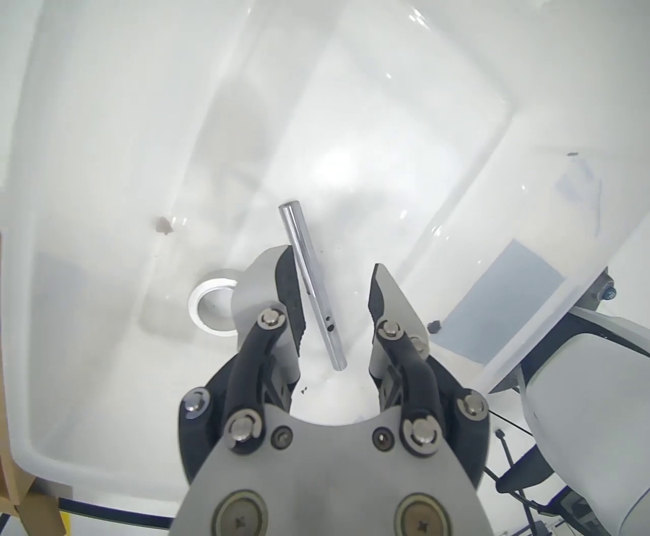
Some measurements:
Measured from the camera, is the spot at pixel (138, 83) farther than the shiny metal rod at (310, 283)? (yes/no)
no

